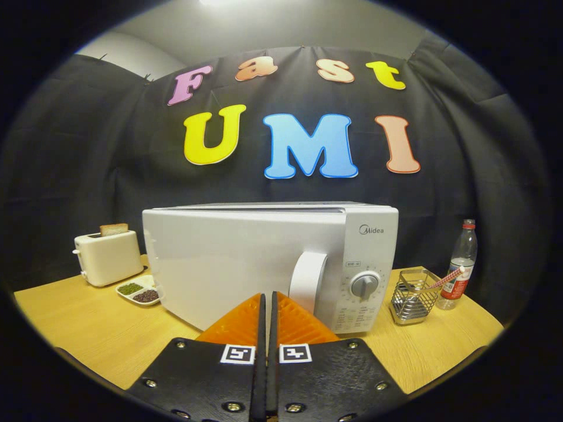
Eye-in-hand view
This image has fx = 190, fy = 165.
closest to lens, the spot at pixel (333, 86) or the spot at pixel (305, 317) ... spot at pixel (305, 317)
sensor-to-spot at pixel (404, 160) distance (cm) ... 61.0
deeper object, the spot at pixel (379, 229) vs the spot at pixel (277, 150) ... spot at pixel (277, 150)
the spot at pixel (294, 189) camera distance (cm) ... 65.9
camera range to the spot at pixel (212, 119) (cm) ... 73.0
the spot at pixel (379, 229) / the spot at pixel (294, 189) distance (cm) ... 47.1
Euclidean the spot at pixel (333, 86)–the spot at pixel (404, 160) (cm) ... 48.0
